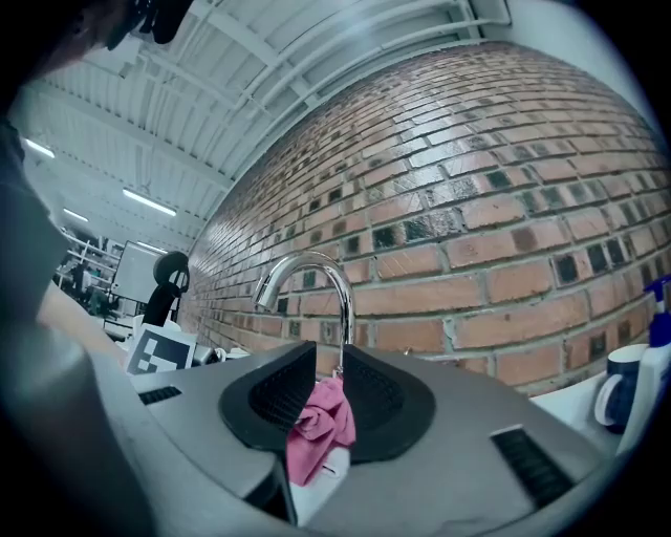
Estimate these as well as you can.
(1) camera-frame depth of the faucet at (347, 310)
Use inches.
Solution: 8.7 inches
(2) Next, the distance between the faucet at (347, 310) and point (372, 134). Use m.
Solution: 0.551 metres
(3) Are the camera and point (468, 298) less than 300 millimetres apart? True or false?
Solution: True
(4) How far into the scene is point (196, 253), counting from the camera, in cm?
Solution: 209.6 centimetres
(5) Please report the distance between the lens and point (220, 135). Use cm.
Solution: 132.9 centimetres
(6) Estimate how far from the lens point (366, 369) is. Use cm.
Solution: 7.8 centimetres
